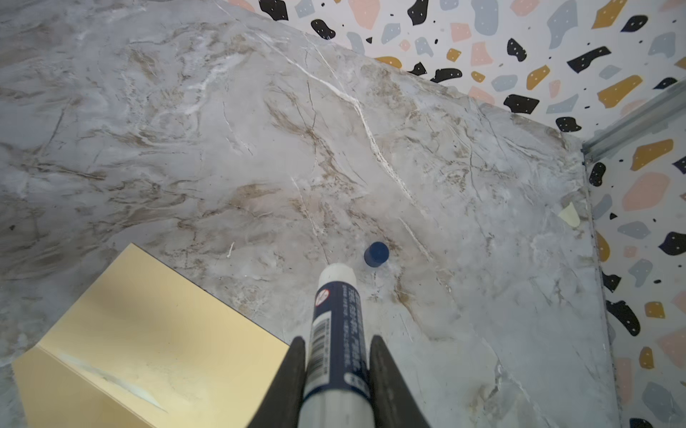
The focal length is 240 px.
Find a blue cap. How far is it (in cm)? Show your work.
Location: (377, 251)
Edge pixels: (367, 264), (386, 245)
Apparent span = √((386 - 367)² + (264 - 245)²) = 27 px
Physical span ≈ 3.1 cm
Depth = focal length · physical span / apparent span = 240 · 3.1 / 27 = 27.6 cm
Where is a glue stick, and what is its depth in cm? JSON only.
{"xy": [337, 398], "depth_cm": 6.4}
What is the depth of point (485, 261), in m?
0.327
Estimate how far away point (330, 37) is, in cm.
47.1
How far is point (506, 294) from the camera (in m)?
0.314
